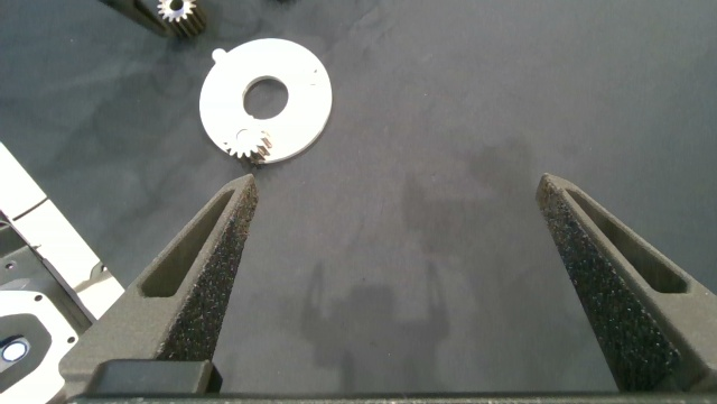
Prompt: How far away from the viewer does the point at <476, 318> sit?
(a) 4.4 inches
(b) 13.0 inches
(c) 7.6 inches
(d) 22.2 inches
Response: b

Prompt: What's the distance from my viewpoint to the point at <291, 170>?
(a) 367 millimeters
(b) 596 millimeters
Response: a

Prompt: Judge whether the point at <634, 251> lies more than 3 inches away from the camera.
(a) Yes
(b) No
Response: a

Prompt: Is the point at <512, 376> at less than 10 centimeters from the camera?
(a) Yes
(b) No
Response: b

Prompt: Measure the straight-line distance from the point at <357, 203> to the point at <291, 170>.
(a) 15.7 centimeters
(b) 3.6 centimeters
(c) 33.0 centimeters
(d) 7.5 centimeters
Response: d

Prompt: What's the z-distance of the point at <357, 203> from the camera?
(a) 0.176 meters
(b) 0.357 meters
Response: b

